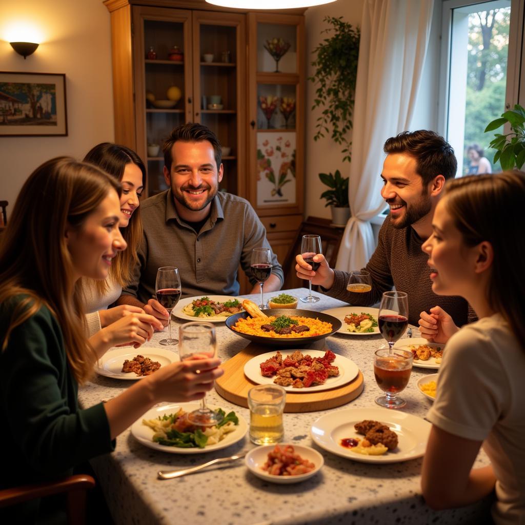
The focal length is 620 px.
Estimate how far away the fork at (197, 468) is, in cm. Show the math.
Edges: (157, 477), (244, 457)
Actual size ≈ 17.6 cm
Apparent size = √((244 − 157)² + (477 − 457)²) = 89 px
Distance from the camera = focal length × actual size / apparent size = 620 × 17.6 / 89 = 122.6 cm
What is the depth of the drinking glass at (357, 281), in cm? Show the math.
Edges: (346, 284), (371, 284)
Actual size ≈ 8.6 cm
Apparent size = 371 − 346 = 25 px
Distance from the camera = focal length × actual size / apparent size = 620 × 8.6 / 25 = 213.3 cm
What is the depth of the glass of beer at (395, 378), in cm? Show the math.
Edges: (395, 348), (385, 407)
Actual size ≈ 14.3 cm
Apparent size = √((395 − 385)² + (407 − 348)²) = 60 px
Distance from the camera = focal length × actual size / apparent size = 620 × 14.3 / 60 = 147.8 cm
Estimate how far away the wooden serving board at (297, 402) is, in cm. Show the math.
Edges: (223, 364), (359, 395)
Actual size ≈ 35.0 cm
Apparent size = √((359 − 223)² + (395 − 364)²) = 139 px
Distance from the camera = focal length × actual size / apparent size = 620 × 35.0 / 139 = 156.1 cm
